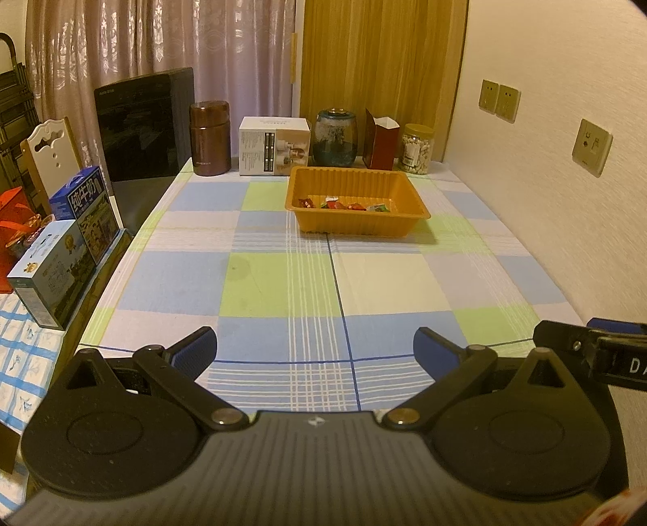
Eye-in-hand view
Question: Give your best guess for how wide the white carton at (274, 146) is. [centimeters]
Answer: 17.9 cm

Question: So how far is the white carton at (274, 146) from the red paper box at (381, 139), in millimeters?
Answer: 284 mm

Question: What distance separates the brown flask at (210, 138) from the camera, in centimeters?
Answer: 69.8 cm

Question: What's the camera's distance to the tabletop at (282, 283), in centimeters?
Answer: 46.4 cm

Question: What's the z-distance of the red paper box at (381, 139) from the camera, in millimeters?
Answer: 761 mm

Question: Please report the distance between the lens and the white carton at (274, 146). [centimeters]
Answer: 72.6 cm

